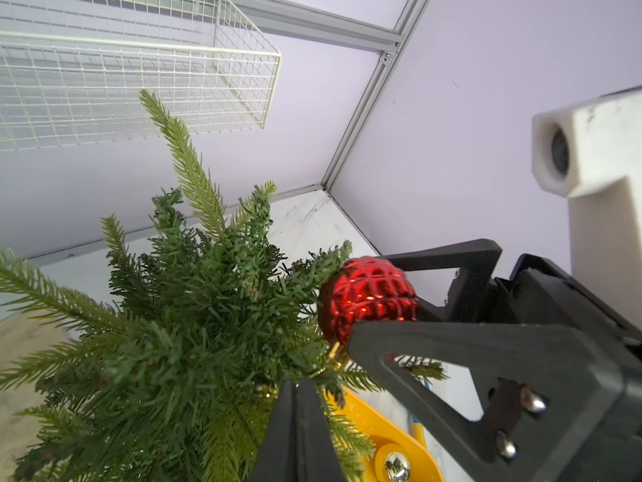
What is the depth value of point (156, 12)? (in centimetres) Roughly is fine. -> around 31 centimetres
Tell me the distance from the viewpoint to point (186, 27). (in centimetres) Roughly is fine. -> around 34 centimetres
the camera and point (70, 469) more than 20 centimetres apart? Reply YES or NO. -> NO
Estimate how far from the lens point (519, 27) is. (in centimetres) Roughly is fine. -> around 51 centimetres
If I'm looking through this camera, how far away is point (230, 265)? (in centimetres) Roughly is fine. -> around 16 centimetres
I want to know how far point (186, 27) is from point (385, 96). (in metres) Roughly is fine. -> around 0.50 metres
